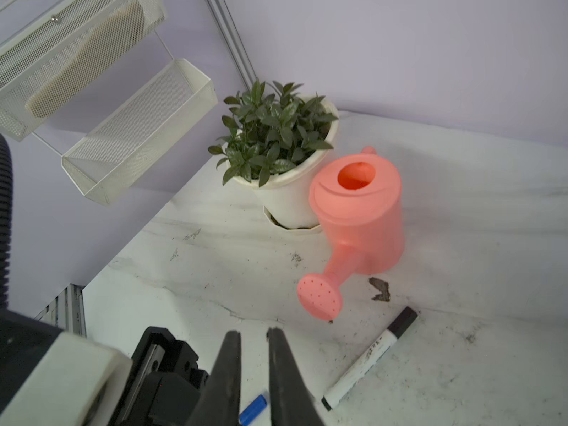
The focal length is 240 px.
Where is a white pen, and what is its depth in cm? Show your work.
Pixel: (407, 317)
Edge pixels: (324, 406), (413, 310)
Size in the image = sqrt((413 - 324)^2 + (406 - 310)^2) = 131 px
True size: about 13.7 cm
Distance from the camera = focal length * true size / size in the image = 240 * 13.7 / 131 = 25.1 cm
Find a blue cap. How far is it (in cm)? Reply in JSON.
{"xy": [253, 410], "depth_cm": 28.3}
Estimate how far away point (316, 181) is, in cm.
29.0
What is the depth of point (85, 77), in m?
0.396
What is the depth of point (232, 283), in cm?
40.9
